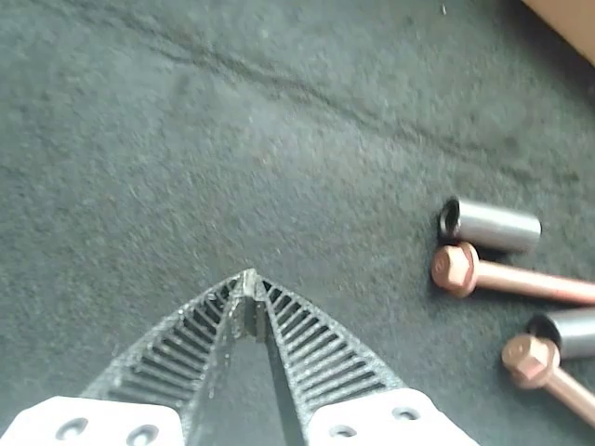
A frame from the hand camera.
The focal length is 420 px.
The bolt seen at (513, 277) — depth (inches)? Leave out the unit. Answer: 6.8
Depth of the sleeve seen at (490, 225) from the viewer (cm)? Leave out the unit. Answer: 17.7
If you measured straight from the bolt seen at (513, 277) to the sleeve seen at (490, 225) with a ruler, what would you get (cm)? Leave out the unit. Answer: 2.3
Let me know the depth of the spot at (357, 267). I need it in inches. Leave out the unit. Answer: 6.9
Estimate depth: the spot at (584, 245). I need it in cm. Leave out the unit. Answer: 18.6
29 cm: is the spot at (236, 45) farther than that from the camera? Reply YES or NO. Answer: NO.
